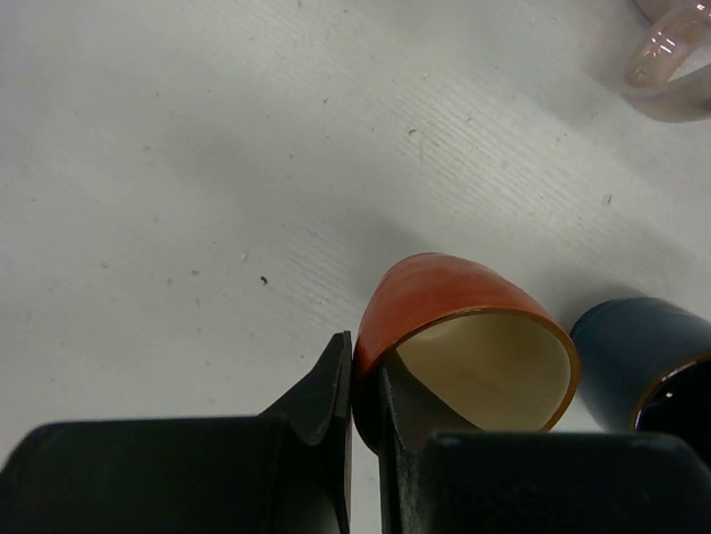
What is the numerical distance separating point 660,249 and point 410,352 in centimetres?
15.2

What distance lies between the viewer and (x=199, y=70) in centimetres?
21.4

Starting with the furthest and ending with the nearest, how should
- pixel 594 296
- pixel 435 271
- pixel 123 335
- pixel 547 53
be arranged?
1. pixel 123 335
2. pixel 594 296
3. pixel 547 53
4. pixel 435 271

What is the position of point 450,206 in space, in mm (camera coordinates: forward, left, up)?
(220, -47, 30)

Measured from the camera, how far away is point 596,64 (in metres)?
0.200

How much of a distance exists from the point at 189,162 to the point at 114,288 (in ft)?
0.270

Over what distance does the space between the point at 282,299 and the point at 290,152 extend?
0.076 metres

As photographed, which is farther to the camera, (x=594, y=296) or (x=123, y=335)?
(x=123, y=335)

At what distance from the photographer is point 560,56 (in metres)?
0.200

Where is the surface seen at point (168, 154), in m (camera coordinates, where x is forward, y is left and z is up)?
(0.225, 0.094, 0.056)

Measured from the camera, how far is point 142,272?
0.241 metres

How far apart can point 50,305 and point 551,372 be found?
25.8 cm

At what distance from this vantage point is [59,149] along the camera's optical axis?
22.8cm

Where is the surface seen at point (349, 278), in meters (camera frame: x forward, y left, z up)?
(0.233, 0.003, -0.006)

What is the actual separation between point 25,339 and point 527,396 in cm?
27.0

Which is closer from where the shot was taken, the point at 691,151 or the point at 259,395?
the point at 691,151

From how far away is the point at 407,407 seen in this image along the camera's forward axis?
0.264 ft

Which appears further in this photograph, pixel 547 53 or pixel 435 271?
pixel 547 53

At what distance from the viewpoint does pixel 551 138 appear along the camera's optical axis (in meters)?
0.209

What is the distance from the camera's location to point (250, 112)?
21.7cm

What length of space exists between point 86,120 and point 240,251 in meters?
0.099

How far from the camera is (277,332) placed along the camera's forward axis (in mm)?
243

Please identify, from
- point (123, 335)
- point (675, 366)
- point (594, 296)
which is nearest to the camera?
point (675, 366)
